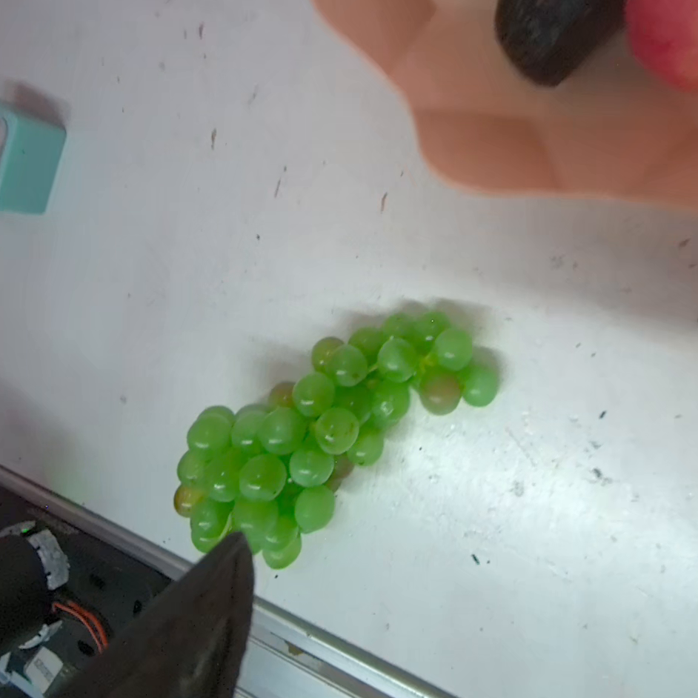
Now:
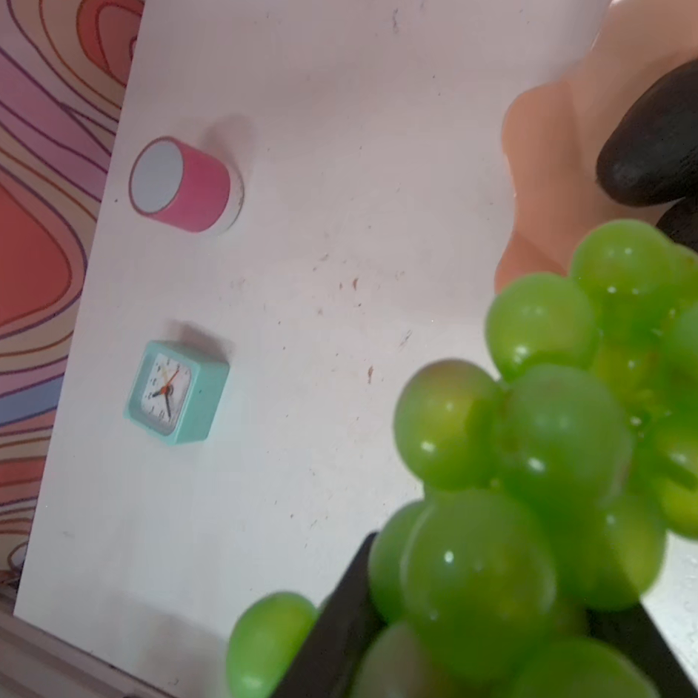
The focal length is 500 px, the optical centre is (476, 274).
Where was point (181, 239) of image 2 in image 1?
out of view
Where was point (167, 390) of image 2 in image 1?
out of view
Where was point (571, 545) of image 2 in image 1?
moved
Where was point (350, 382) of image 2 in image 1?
[191, 147]
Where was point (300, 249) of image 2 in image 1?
out of view
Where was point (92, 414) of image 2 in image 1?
out of view
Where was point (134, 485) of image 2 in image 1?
out of view
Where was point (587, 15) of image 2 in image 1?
out of view
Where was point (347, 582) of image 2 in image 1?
on the gripper
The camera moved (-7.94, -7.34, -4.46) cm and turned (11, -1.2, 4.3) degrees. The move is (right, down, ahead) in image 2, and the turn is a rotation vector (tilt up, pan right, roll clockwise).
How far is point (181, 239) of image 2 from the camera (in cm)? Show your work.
In image 1: out of view, so can't triangulate
Depth ~ 44.9 cm
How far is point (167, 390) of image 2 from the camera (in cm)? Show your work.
In image 1: out of view, so can't triangulate
Depth ~ 38.2 cm
